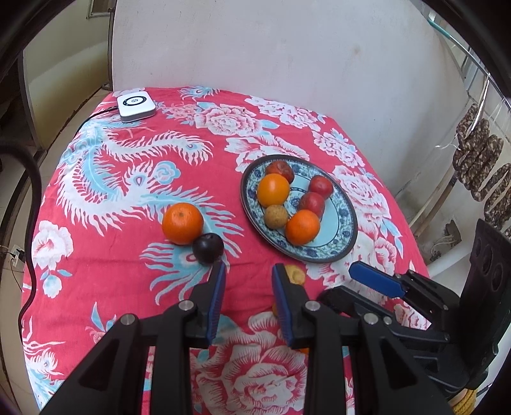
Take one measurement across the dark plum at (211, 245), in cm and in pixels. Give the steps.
Physical size ≈ 2.6 cm
Edges: (195, 257), (222, 239)
Size in pixels = √((222 − 195)² + (257 − 239)²) = 32 px
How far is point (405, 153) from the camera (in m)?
0.616
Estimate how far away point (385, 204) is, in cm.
29.2
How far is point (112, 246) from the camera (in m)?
0.141
